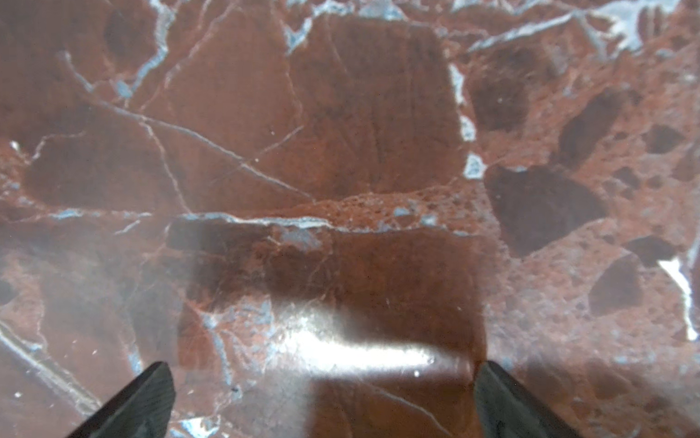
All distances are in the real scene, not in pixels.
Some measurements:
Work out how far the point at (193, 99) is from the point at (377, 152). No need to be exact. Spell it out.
five centimetres
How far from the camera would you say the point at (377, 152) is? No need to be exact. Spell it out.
eight centimetres
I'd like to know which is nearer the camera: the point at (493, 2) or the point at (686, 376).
the point at (493, 2)
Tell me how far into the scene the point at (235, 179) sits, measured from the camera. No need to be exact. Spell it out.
eight centimetres
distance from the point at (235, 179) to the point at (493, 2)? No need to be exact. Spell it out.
eight centimetres
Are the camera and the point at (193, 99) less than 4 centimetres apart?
no
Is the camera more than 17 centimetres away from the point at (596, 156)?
no
